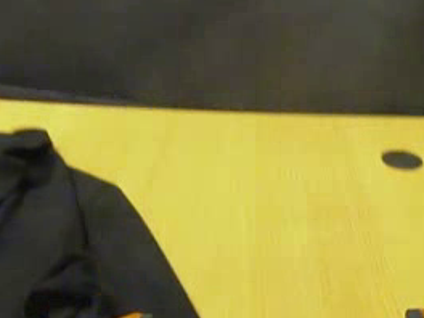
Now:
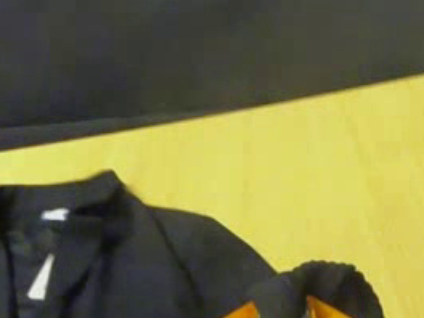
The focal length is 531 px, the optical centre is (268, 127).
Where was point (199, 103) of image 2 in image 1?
[134, 97]
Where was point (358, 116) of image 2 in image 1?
[261, 130]
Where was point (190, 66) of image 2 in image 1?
[135, 62]
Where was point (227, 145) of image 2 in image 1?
[142, 130]
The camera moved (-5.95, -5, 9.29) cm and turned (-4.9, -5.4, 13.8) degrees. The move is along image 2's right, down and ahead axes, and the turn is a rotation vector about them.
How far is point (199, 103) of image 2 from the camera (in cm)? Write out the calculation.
In image 1: (134, 97)
Lens distortion: too large to triangulate
Depth ≈ 86.0 cm
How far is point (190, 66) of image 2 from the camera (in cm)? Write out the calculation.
In image 1: (135, 62)
Lens distortion: too large to triangulate
Depth ≈ 83.0 cm
